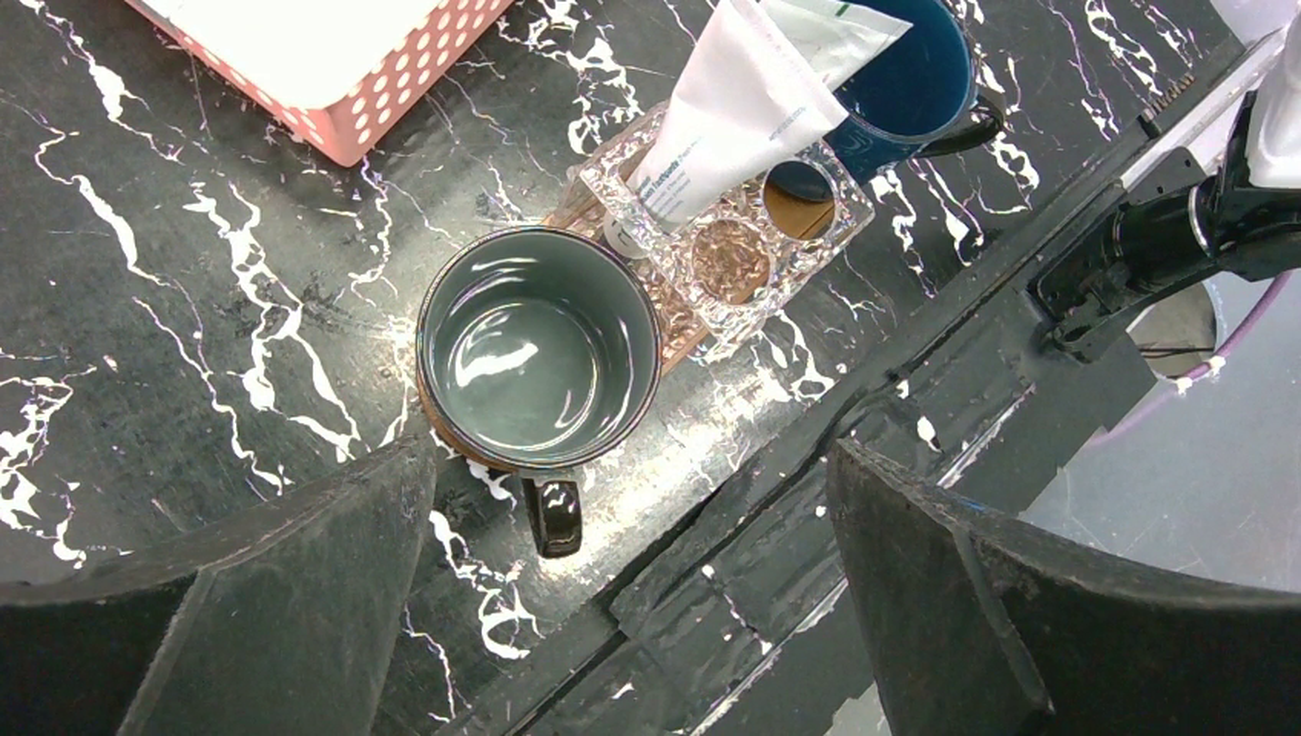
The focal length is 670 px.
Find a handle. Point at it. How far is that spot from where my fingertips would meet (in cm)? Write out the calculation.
Where the fingertips would meet: at (628, 453), depth ≈ 14.9 cm
Handle: at (548, 494), depth ≈ 24.5 cm
Forward = object depth - fingertip depth = 24.5 - 14.9 = 9.6 cm
Right of the fingertips ≈ -3.1 cm
Down from the fingertips ≈ 2.7 cm
Total distance = √(forward² + right² + down²) = √(9.6² + (-3.1)² + 2.7²) = 10.4 cm
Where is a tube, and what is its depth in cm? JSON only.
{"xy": [752, 111], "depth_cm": 20.2}
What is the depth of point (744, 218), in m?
0.281
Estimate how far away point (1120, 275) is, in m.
0.458
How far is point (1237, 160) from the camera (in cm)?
35.0
